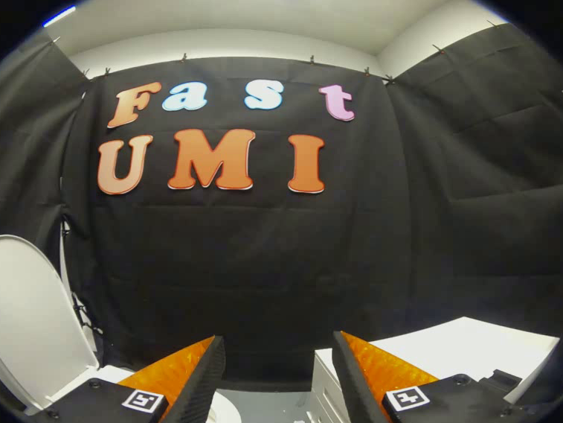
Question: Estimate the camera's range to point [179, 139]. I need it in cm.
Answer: 112.0 cm

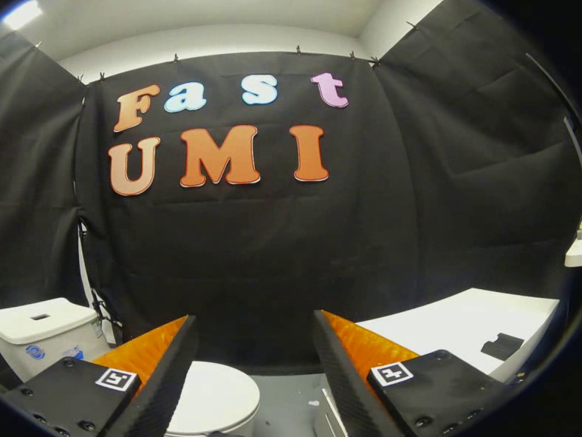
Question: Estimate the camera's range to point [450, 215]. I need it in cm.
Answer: 107.5 cm

